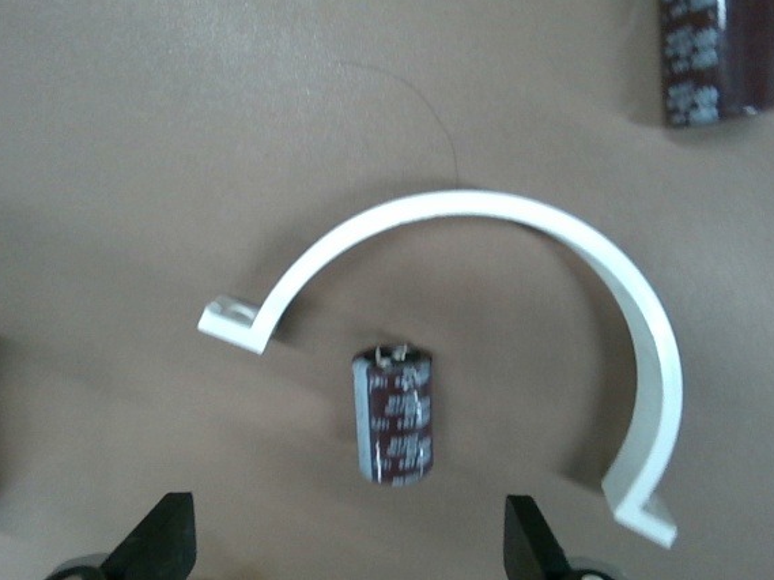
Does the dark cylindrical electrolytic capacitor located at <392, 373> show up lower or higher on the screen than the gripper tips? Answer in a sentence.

In the picture, the dark cylindrical electrolytic capacitor located at <392, 373> appears higher than the gripper tips.

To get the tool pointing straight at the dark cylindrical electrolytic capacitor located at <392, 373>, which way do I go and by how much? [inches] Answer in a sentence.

It needs 0.5 inches to the right and 1.7 inches up.

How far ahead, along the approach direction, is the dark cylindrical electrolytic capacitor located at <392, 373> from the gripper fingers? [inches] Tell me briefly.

Looks like 1.1 inches.

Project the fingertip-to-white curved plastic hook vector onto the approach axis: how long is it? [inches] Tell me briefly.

About 1.1 inches along the axis.

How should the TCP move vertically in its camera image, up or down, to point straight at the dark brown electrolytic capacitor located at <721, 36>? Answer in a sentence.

Go up to aim at the dark brown electrolytic capacitor located at <721, 36>.

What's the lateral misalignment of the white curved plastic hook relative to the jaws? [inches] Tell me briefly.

1.5 inches to the left, approximately.

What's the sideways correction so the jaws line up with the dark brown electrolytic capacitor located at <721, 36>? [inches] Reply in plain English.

For the dark brown electrolytic capacitor located at <721, 36>: 4.4 inches to the right.

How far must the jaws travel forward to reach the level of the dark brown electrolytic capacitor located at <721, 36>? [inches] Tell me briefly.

0.2 inches in the pointing direction.

